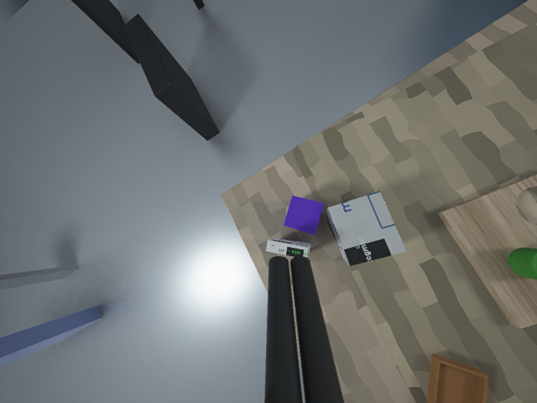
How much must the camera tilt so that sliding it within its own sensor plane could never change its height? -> 17°
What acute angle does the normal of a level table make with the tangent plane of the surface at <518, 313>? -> 90°
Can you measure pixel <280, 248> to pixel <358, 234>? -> 3.6 inches
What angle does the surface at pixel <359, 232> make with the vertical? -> 90°
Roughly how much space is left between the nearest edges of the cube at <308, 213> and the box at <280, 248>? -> 0.5 inches
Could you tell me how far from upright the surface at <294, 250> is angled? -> 90°
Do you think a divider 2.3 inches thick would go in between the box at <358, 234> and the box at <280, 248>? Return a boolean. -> false
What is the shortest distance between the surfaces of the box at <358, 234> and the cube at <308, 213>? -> 0.2 inches
